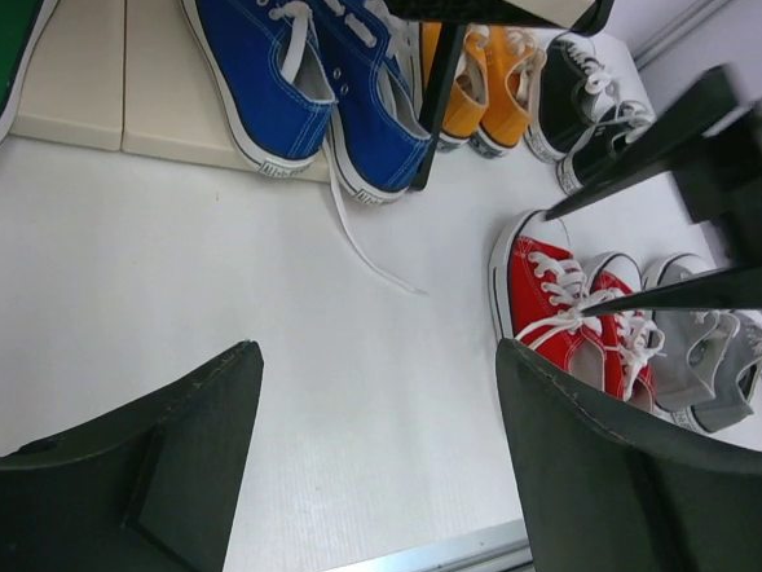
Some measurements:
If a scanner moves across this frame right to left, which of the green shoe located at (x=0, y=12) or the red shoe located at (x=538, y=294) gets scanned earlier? The red shoe.
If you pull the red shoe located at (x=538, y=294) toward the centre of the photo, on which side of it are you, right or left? Left.
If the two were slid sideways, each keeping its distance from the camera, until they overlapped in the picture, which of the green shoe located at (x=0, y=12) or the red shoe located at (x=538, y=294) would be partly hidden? The red shoe.
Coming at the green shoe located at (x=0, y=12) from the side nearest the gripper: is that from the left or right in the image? Right.
